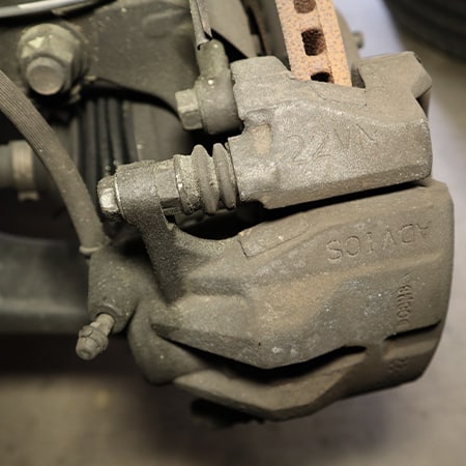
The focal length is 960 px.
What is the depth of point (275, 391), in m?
0.425
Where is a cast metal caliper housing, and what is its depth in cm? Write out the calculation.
Position in the image: (306, 258)
Opposite edges: (191, 391), (420, 65)
Size in pixels = sqrt((420 - 191)^2 + (391 - 65)^2) = 398 px
Actual size: about 16.0 cm
Depth = focal length * actual size / size in pixels = 960 * 16.0 / 398 = 38.6 cm
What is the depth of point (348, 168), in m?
0.375
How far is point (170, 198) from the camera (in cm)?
36.4
